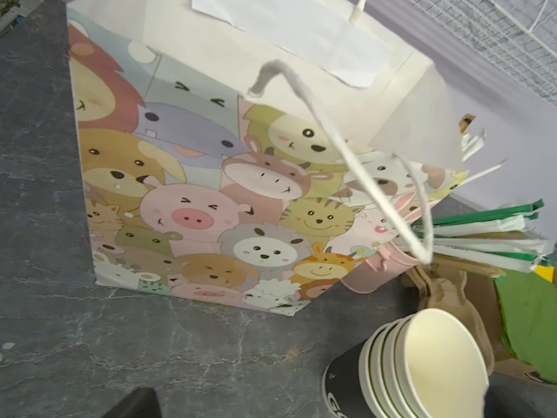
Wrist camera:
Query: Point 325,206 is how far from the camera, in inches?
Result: Close to 8.7 in.
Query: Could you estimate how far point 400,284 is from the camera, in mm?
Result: Maybe 485 mm.
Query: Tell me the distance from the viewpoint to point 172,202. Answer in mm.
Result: The camera is 220 mm from point 172,202.
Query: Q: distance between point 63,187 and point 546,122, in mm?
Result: I get 731 mm.
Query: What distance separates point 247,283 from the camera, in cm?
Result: About 30.5 cm.
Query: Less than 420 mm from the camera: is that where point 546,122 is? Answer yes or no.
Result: no
